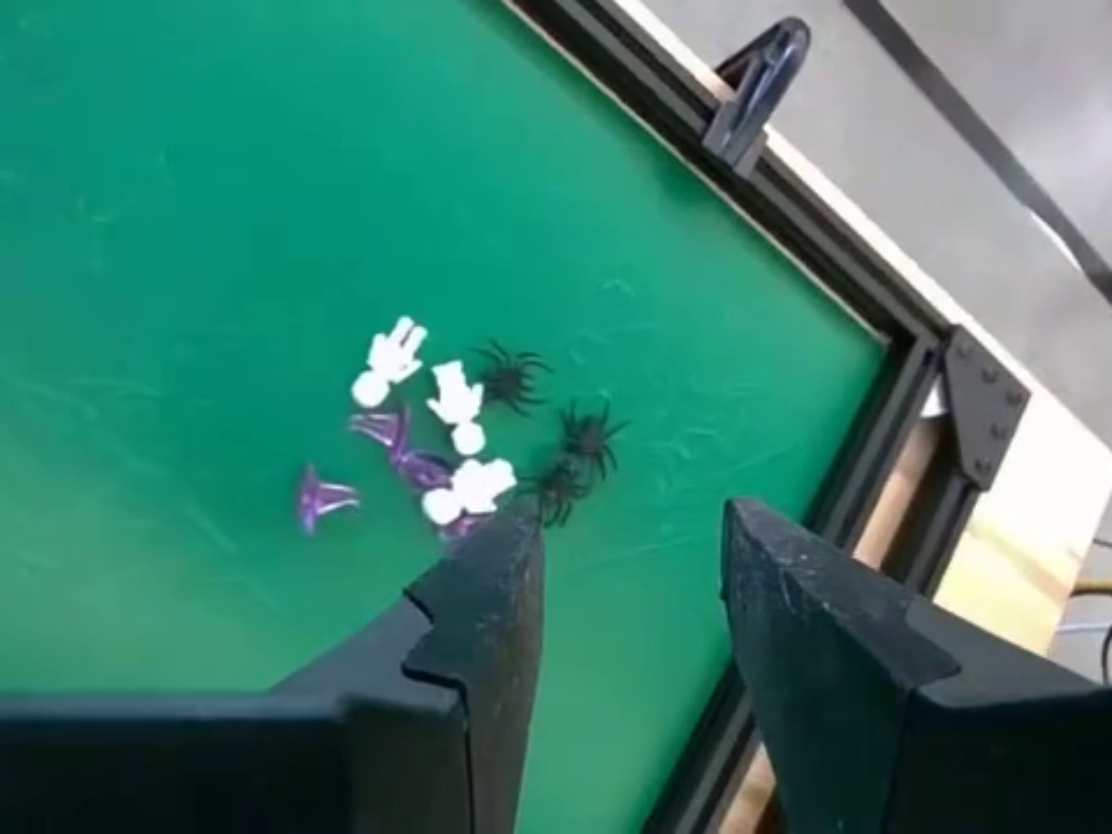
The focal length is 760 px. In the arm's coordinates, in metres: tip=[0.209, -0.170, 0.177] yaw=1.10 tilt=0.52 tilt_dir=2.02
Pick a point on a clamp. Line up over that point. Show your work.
Clamp: pixel (756, 84)
Going straight down, the gripper lands at: (442, 483)
Error right in the image: about 0.128 m
Error up in the image: about 0.166 m
Image right, in the arm's axes = (cos(yaw), sin(yaw)) = (cos(1.10), sin(1.10)) = (0.454, 0.891)
Image up, in the arm's axes = (-sin(yaw), cos(yaw)) = (-0.891, 0.454)
Move = error right * image right + error up * image up = 0.128 * (0.454, 0.891) + 0.166 * (-0.891, 0.454) = (-0.090, 0.189) m
New position = tip + move = (0.209, -0.170) + (-0.090, 0.189) = (0.119, 0.019) m
Length of the move = sqrt((-0.090)^2 + 0.189^2) = 0.209 m
Already lined up (within 0.02 m)? 0.209 >= 0.02, so no
